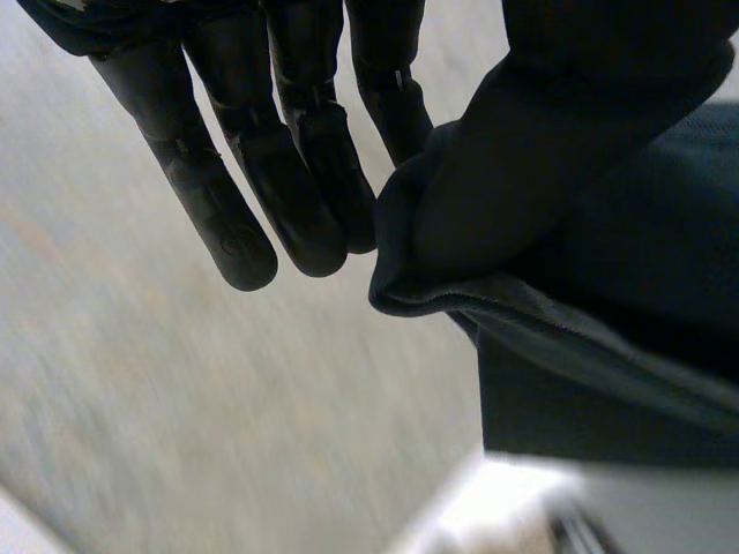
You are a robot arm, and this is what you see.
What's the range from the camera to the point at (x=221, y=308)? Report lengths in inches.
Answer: 22.3 inches
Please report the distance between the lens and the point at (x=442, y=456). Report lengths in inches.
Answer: 22.7 inches
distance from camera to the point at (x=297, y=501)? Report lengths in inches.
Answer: 21.8 inches
